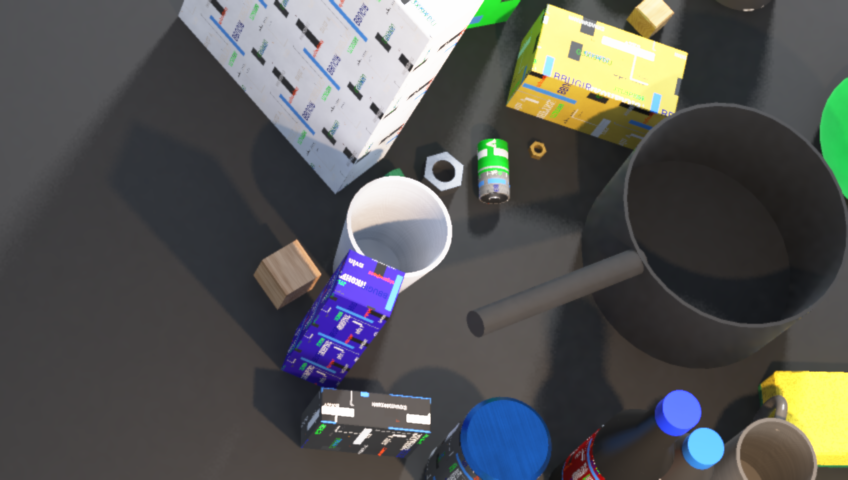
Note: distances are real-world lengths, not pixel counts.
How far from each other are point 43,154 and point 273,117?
0.642ft

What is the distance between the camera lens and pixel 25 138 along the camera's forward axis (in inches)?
78.98

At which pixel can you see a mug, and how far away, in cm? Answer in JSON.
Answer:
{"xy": [768, 449], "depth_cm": 203.0}

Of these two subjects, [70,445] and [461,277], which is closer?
[70,445]

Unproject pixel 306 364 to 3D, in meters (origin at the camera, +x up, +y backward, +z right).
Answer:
(-0.100, -1.964, -0.094)

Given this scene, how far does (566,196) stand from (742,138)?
15.9 centimetres

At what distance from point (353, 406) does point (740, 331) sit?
32.7cm

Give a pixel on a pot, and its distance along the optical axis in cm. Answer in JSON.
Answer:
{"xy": [705, 238], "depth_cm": 213.7}

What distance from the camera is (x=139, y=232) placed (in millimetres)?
2003

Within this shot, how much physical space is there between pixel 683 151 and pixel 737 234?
87mm

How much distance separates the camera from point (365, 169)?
2.070 metres

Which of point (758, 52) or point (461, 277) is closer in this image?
point (461, 277)

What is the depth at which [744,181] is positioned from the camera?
7.090ft

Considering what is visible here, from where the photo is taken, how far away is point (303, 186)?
2.057 meters

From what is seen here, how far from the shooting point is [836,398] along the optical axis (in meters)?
2.075

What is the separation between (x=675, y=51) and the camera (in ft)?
6.939

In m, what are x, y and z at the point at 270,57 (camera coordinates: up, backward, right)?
(0.149, -2.002, -0.125)

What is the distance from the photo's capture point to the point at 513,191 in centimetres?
210.9

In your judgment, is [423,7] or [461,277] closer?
[423,7]
